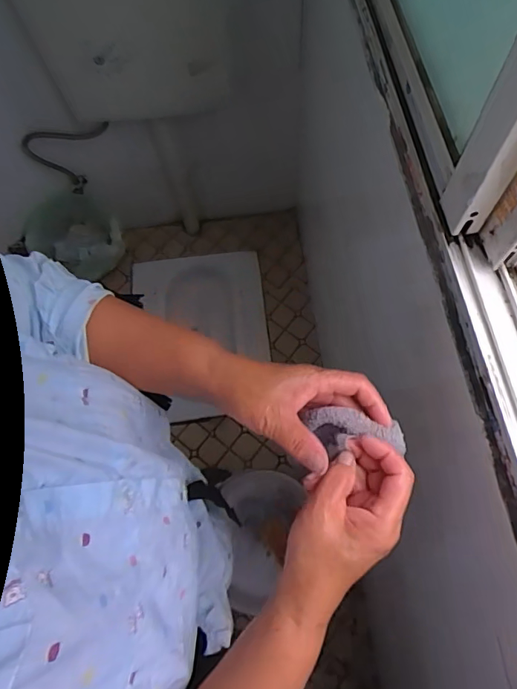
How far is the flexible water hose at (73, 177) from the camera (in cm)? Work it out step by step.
Opposite edges: (24, 135), (102, 134)
Real size ≈ 21.9 cm
Apparent size = √((102 - 24)² + (135 - 134)²) = 78 px
Focal length ≈ 470 px
Distance = focal length · real size / apparent size = 470 · 21.9 / 78 = 132.0 cm
